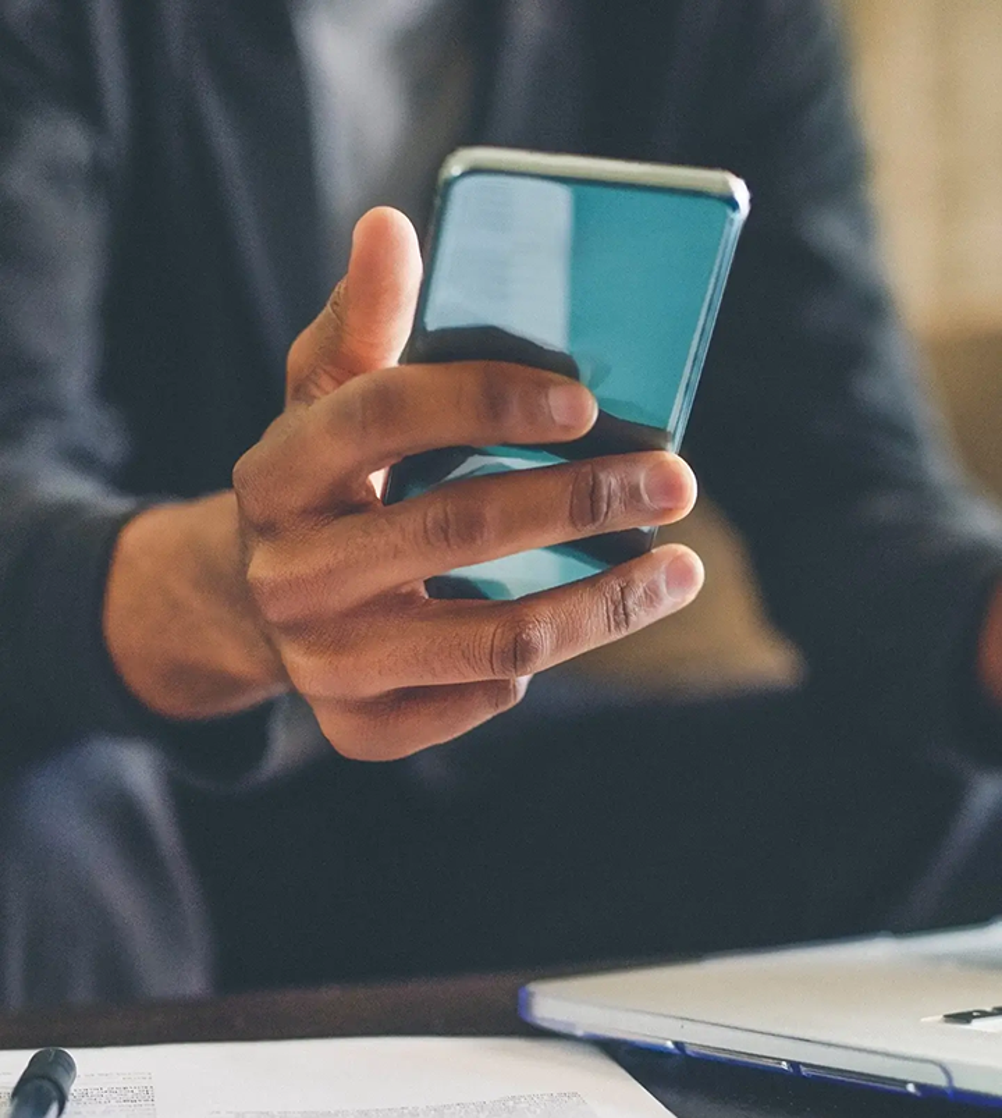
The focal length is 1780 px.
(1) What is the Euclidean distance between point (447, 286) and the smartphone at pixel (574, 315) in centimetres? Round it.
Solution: 3
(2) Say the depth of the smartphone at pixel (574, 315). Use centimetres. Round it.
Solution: 46
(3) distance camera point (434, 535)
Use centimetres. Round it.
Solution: 48
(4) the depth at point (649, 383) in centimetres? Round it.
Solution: 47
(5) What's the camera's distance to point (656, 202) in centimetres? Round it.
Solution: 44
